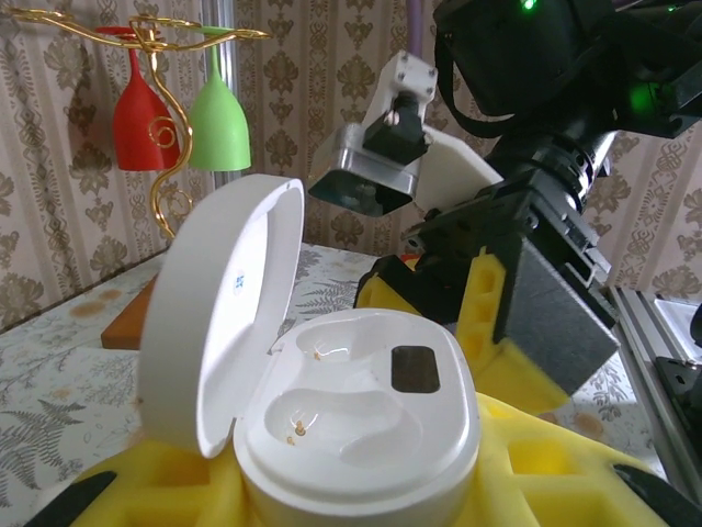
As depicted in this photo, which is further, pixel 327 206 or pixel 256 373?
pixel 327 206

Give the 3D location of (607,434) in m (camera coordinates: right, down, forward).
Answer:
(0.245, 0.165, 0.410)

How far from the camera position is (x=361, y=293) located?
0.781 feet

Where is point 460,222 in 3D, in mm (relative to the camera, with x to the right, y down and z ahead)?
(46, -18, 187)

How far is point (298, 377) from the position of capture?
7.7cm

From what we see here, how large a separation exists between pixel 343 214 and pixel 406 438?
77.3cm

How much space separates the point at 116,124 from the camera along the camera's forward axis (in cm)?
54.5

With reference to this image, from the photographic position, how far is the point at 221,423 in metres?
0.067

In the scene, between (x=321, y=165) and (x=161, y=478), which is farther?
(x=321, y=165)

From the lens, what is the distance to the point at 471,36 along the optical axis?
7.70 inches

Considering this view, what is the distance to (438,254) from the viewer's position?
21.7 cm

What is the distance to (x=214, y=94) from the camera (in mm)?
533

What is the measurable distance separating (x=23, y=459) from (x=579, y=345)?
0.424 m

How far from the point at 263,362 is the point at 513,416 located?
4.7 cm

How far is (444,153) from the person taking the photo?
7.27 inches

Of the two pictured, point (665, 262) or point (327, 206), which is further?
point (327, 206)

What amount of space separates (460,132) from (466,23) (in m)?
0.527

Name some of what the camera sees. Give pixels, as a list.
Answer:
- lid [219, 307]
